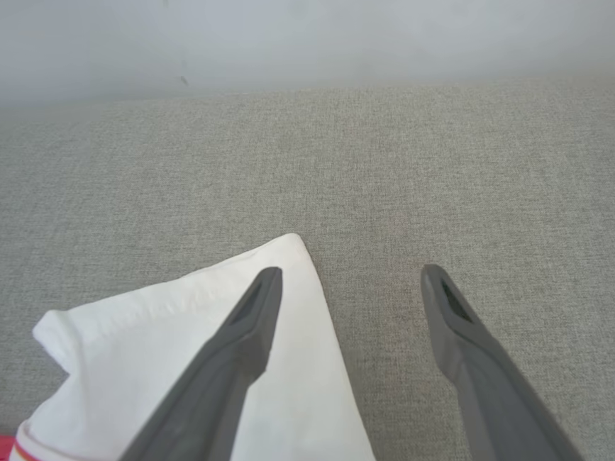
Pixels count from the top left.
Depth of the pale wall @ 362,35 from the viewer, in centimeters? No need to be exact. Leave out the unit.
35

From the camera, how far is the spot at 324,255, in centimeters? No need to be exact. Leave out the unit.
17

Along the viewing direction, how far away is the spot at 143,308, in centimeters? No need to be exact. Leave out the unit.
17

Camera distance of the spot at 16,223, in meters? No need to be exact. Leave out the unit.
0.22

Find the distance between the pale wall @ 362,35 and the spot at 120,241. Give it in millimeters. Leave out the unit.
292

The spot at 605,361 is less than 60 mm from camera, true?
no

